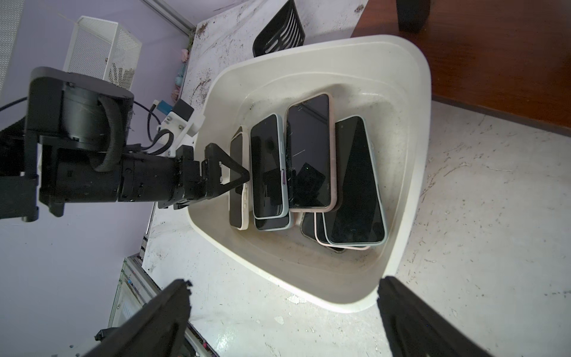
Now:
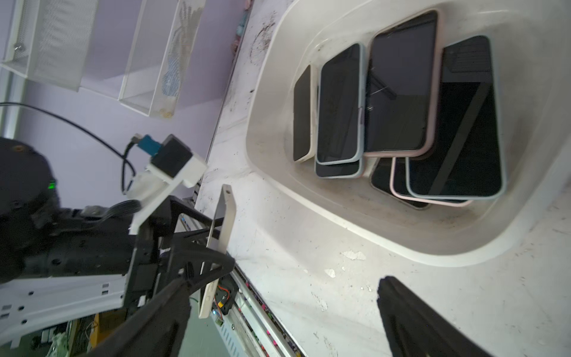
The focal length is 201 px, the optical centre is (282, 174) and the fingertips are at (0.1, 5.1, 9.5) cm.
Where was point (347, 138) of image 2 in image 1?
[276, 193]
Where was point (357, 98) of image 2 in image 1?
[278, 161]
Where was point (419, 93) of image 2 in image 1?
[323, 160]
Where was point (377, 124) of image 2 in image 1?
[297, 184]
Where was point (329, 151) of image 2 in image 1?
[262, 207]
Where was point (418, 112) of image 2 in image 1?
[324, 176]
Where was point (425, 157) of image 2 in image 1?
[334, 211]
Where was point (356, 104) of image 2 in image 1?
[279, 167]
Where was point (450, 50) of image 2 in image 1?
[340, 124]
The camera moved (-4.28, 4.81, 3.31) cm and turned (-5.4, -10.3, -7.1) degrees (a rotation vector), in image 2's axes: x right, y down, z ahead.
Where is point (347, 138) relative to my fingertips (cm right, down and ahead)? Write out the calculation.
Same point in image 1: (276, 193)
Lens distortion: small, but non-square pixels can throw off triangulation
Estimated depth ≈ 25.7 cm
Right of the camera ≈ 8.4 cm
Down from the camera ≈ -4.3 cm
From the fingertips = (right, down, depth) − fingertips = (8.4, -4.3, 25.7) − (0.1, 5.1, 9.5) = (8.3, -9.4, 16.2) cm
Between the fingers? no
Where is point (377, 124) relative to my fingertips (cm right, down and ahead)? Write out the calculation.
Same point in image 1: (297, 184)
Lens distortion: small, but non-square pixels can throw off triangulation
Estimated depth ≈ 23.8 cm
Right of the camera ≈ 11.4 cm
Down from the camera ≈ -5.5 cm
From the fingertips = (right, down, depth) − fingertips = (11.4, -5.5, 23.8) − (0.1, 5.1, 9.5) = (11.3, -10.6, 14.3) cm
Between the fingers? no
